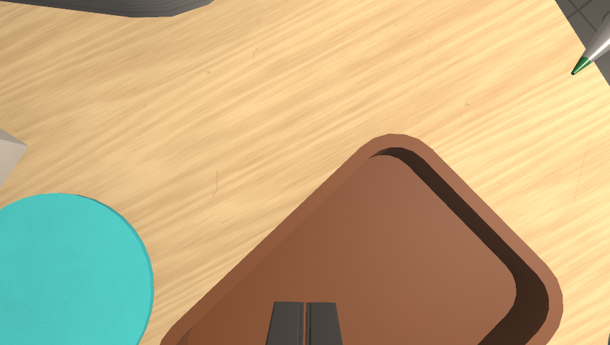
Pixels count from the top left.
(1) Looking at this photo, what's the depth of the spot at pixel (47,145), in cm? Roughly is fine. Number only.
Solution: 18
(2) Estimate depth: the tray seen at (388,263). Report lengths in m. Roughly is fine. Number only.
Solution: 0.17
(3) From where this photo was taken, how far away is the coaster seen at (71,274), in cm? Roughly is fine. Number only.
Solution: 17
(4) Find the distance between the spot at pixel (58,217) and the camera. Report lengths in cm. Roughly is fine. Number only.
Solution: 17
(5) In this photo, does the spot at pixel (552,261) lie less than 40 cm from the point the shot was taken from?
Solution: Yes
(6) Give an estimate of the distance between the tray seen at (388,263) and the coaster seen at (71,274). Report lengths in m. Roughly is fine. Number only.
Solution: 0.14
